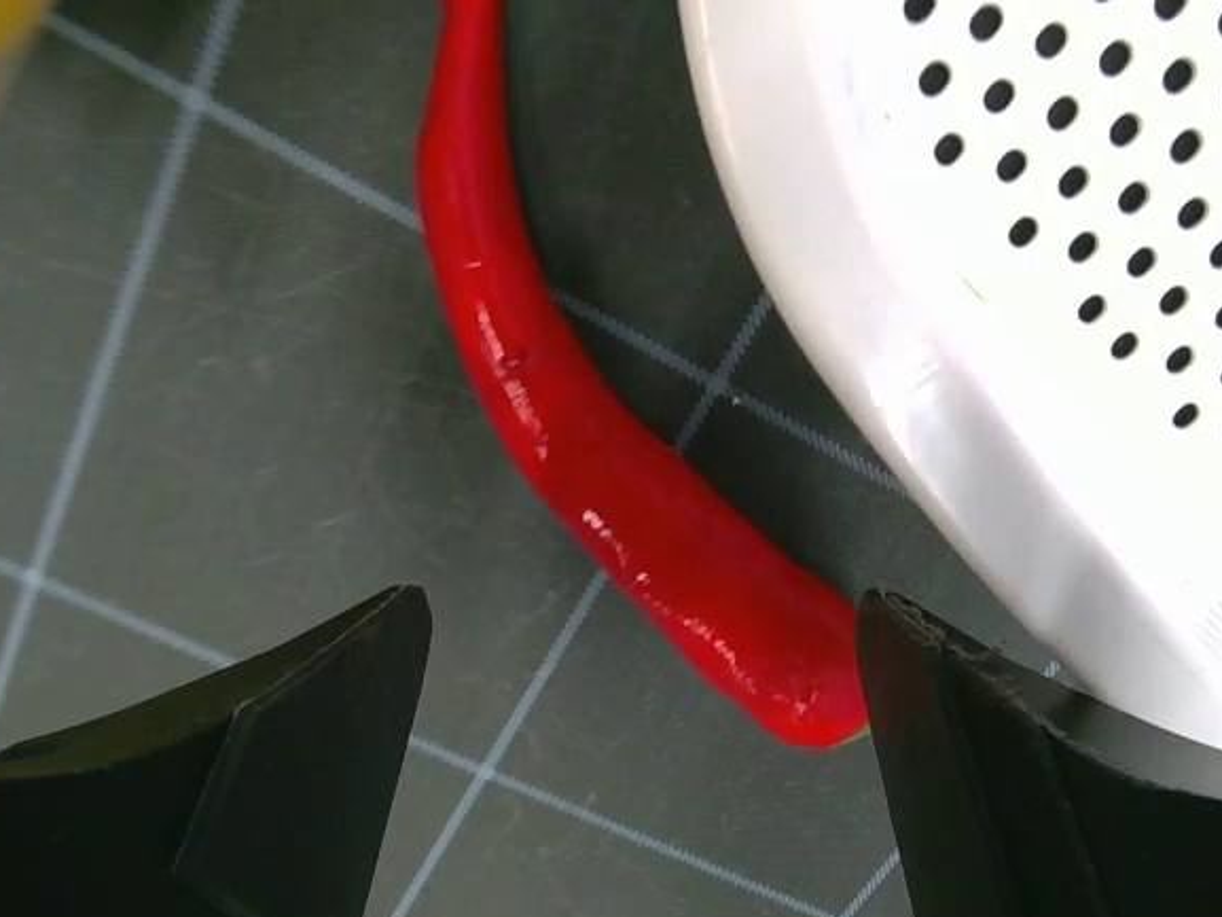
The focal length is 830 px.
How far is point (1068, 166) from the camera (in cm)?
15.0
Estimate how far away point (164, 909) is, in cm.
7.1
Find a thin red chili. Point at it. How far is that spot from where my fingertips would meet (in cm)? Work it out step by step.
Where the fingertips would meet: at (637, 607), depth ≈ 14.9 cm
Thin red chili: at (757, 623), depth ≈ 15.9 cm
Ahead = object depth − fingertip depth = 15.9 − 14.9 = 1.0 cm
Right of the fingertips ≈ 2.3 cm
Down from the fingertips ≈ 0.4 cm
Distance = √(ahead² + right² + down²) = √(1.0² + 2.3² + 0.4²) = 2.5 cm
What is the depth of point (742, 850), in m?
0.210
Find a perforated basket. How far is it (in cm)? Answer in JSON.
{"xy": [1034, 223], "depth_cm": 15.5}
